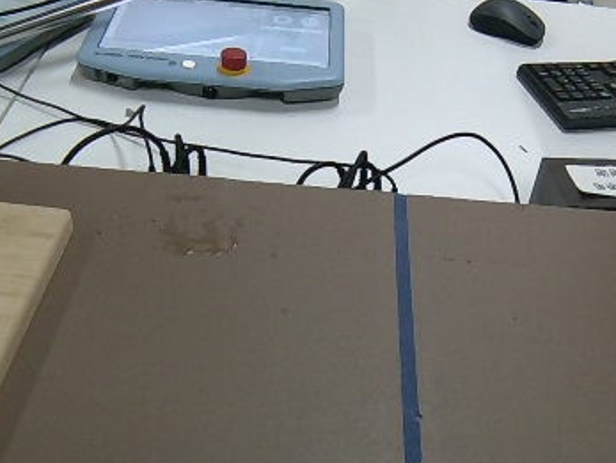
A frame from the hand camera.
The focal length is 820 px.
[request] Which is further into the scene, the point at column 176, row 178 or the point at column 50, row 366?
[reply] Comparing the point at column 50, row 366 and the point at column 176, row 178, the more distant object is the point at column 176, row 178.
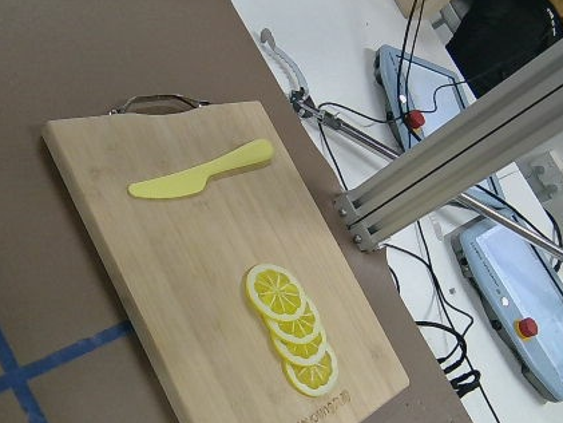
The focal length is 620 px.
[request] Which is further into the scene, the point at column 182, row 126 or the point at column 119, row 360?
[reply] Comparing the point at column 119, row 360 and the point at column 182, row 126, the more distant object is the point at column 182, row 126.
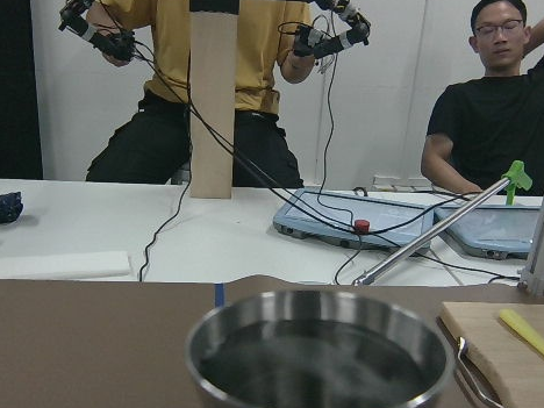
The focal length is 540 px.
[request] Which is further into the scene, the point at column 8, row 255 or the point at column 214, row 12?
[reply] Comparing the point at column 214, row 12 and the point at column 8, row 255, the more distant object is the point at column 214, row 12.
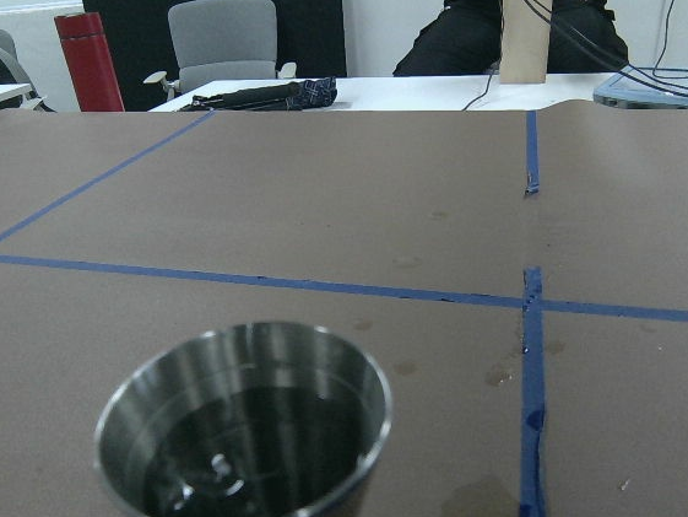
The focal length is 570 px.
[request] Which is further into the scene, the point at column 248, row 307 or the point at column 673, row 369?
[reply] Comparing the point at column 673, row 369 and the point at column 248, row 307, the more distant object is the point at column 248, row 307.
